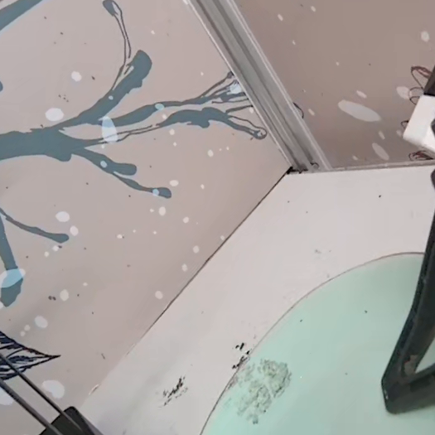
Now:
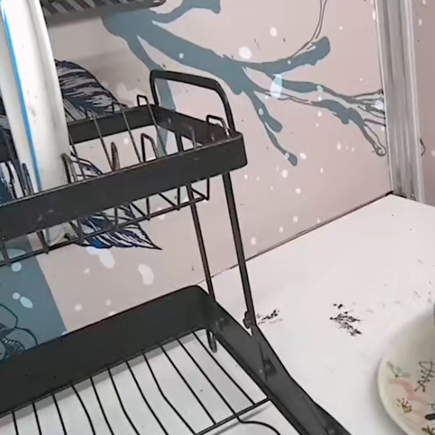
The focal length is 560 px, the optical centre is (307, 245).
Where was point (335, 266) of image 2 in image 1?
[236, 293]
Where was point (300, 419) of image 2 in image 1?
out of view
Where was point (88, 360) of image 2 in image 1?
out of view
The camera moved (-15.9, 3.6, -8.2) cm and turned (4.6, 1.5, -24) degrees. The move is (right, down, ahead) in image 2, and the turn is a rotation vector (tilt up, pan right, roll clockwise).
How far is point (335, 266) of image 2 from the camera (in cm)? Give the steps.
Same point in image 1: (236, 293)
Lens distortion: small
Corrected for the turn = (236, 293) rotated by (-4.6, -1.5, 24) degrees = (198, 301)
Shift in x = 198 − 335 = -137 px
Pixels from centre = 198 − 307 = -109 px
Depth = (focal length × move right − pixels from centre × move ahead) ÷ shift = (560 × (-15.9) − (-109) × (-8.2)) ÷ (-137) = (-8904 − 893.8) ÷ (-137) = -9797.8 ÷ (-137) = 71.5 cm
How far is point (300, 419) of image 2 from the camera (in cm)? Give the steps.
Same point in image 1: out of view, so can't triangulate
Estimated depth ≈ 42.7 cm
